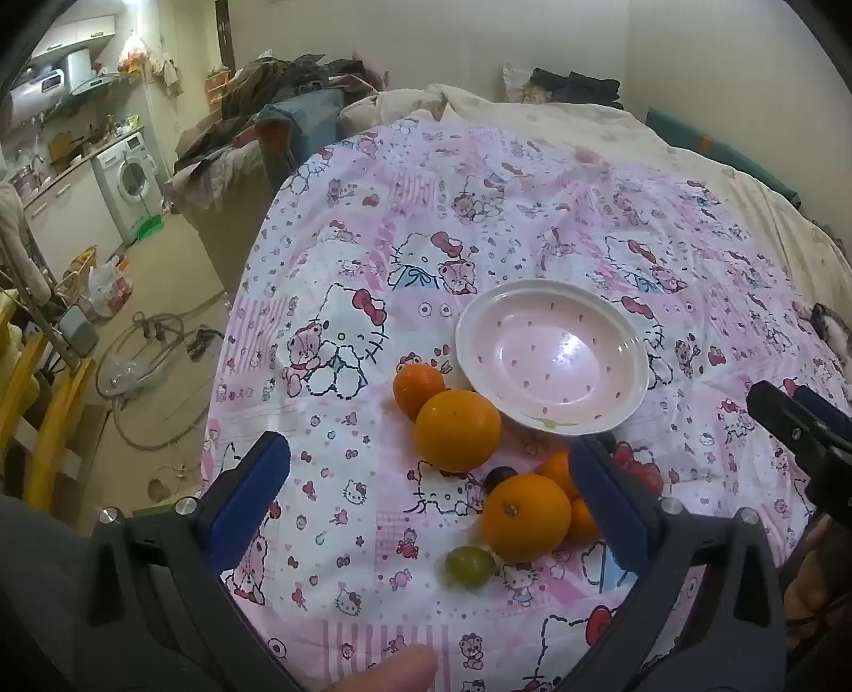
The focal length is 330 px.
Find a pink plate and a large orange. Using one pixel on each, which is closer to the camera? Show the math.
Pink plate: pixel (546, 349), depth ~ 33.1 cm
Large orange: pixel (457, 428), depth ~ 22.3 cm
Depths: 22.3 < 33.1
Answer: large orange
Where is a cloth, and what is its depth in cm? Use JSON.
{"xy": [453, 209], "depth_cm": 52.4}
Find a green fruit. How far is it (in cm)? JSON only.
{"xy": [472, 566], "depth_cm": 17.3}
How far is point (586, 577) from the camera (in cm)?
16.9
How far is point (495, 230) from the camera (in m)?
0.442
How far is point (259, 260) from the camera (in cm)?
38.6
